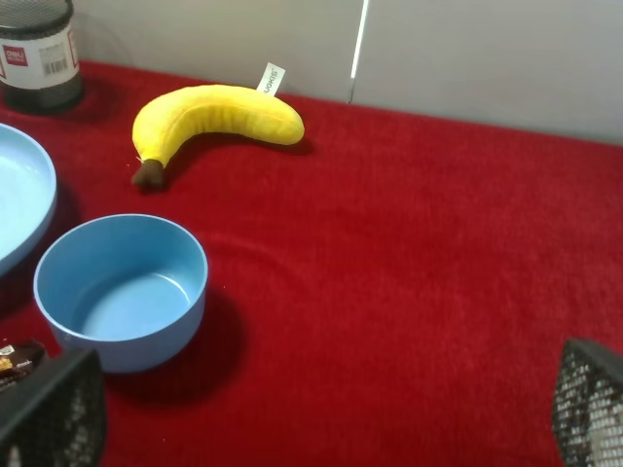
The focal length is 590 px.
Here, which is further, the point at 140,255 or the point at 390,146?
the point at 390,146

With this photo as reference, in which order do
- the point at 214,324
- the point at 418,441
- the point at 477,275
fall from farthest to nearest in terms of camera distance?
the point at 477,275
the point at 214,324
the point at 418,441

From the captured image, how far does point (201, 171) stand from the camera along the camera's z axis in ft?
1.87

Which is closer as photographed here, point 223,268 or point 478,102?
point 223,268

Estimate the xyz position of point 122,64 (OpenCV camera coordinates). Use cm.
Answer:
(-22.3, -19.8, 69.6)

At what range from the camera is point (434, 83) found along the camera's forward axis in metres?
0.66

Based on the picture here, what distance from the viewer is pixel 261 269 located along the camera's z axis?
491 mm

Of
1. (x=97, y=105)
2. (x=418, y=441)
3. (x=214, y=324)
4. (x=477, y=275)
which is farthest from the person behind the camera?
(x=97, y=105)

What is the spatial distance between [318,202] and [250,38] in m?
0.22

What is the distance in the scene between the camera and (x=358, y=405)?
16.35 inches

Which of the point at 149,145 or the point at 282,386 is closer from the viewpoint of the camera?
the point at 282,386

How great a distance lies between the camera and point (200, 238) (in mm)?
508

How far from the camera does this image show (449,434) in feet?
1.34

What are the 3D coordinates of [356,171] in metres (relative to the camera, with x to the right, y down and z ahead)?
(0.043, -0.064, 0.594)

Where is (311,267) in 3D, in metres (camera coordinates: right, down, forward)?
(-0.001, 0.027, 0.499)

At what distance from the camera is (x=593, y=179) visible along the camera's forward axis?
626 mm

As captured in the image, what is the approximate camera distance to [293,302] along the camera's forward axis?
47.2 centimetres

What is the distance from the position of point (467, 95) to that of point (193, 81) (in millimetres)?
310

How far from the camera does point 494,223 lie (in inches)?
22.14

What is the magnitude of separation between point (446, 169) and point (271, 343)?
281 mm

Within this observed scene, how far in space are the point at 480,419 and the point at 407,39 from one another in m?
0.40

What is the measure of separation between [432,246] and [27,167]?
1.190 ft

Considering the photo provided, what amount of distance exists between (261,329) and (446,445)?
0.15 meters
